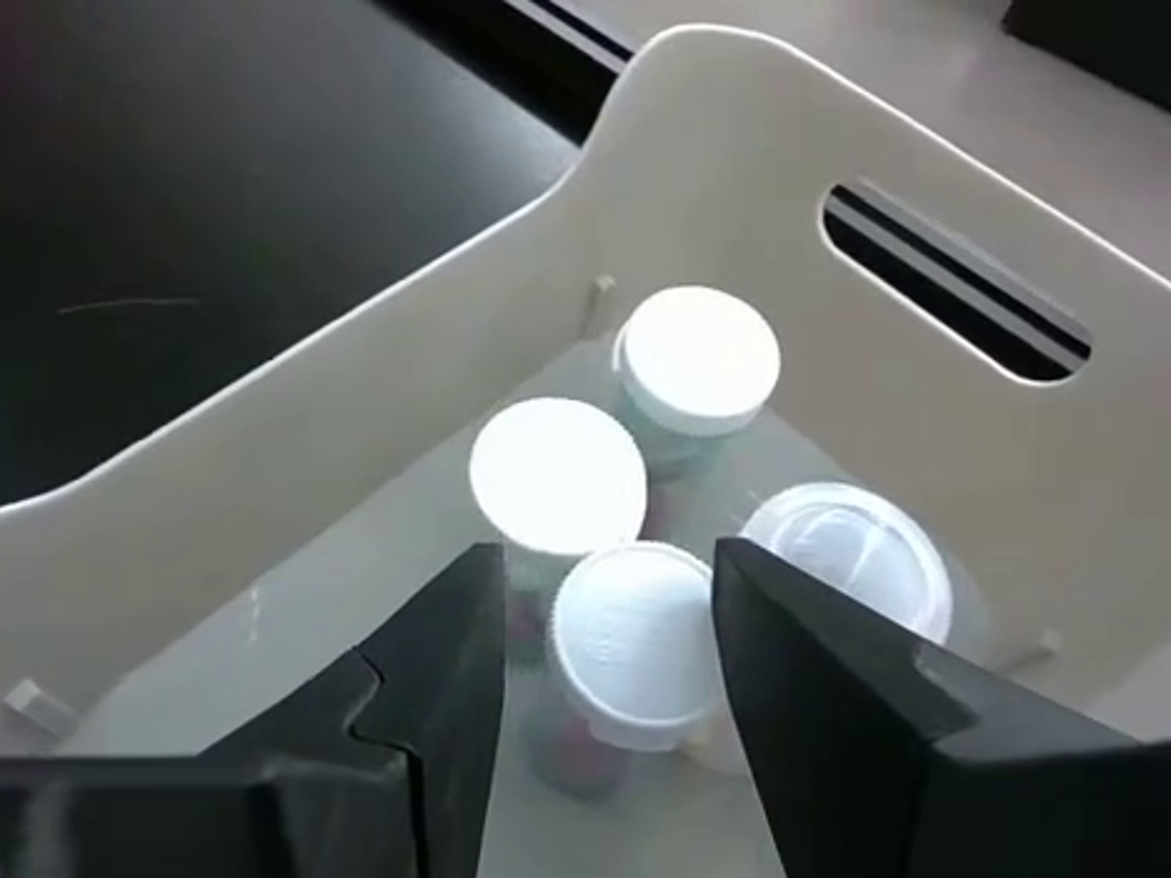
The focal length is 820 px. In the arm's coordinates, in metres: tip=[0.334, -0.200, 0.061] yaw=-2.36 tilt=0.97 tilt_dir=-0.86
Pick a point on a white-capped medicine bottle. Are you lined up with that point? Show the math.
White-capped medicine bottle: at (634, 649)
Spot straight below the gripper: (623, 593)
Offset right in the image ≈ 0.001 m
Offset up in the image ≈ -0.008 m
Image right, in the arm's axes = (cos(yaw), sin(yaw)) = (cos(-2.36), sin(-2.36)) = (-0.710, -0.704)
Image up, in the arm's axes = (-sin(yaw), cos(yaw)) = (0.704, -0.710)
Move = offset right × image right + offset up × image up = 0.001 × (-0.710, -0.704) + (-0.008) × (0.704, -0.710) = (-0.006, 0.005) m
New position = tip + move = (0.334, -0.200) + (-0.006, 0.005) = (0.328, -0.195) m
Distance to move = √((-0.006)² + 0.005²) = 0.008 m
Lined up (within 0.02 m)? 0.008 < 0.02, so yes
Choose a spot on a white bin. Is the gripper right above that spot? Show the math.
White bin: at (1154, 476)
Spot straight below the gripper: (623, 593)
Offset right in the image ≈ 0.094 m
Offset up in the image ≈ 0.028 m
Image right, in the arm's axes = (cos(yaw), sin(yaw)) = (cos(-2.36), sin(-2.36)) = (-0.710, -0.704)
Image up, in the arm's axes = (-sin(yaw), cos(yaw)) = (0.704, -0.710)
Move = offset right × image right + offset up × image up = 0.094 × (-0.710, -0.704) + 0.028 × (0.704, -0.710) = (-0.047, -0.086) m
New position = tip + move = (0.334, -0.200) + (-0.047, -0.086) = (0.287, -0.286) m
Distance to move = √((-0.047)² + (-0.086)²) = 0.098 m
Lined up (within 0.02 m)? 0.098 ≥ 0.02, so no
